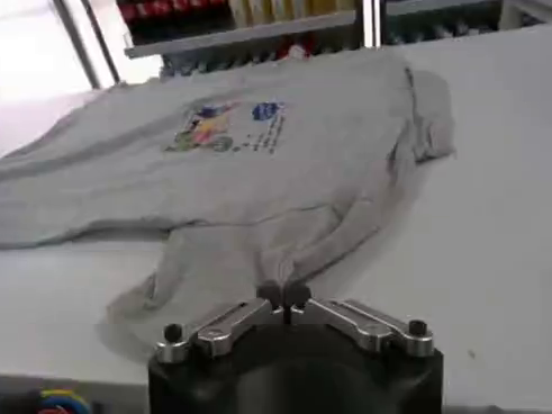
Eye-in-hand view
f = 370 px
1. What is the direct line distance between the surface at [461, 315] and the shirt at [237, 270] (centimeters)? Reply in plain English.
The shirt at [237, 270] lies at a distance from the surface at [461, 315] of about 13.7 cm.
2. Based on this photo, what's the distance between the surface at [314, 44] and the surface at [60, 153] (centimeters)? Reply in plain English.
The actual distance between the surface at [314, 44] and the surface at [60, 153] is close to 120.0 cm.
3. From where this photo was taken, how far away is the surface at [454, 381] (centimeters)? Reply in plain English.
Relative to the camera, the surface at [454, 381] sits at a depth of 17.8 cm.
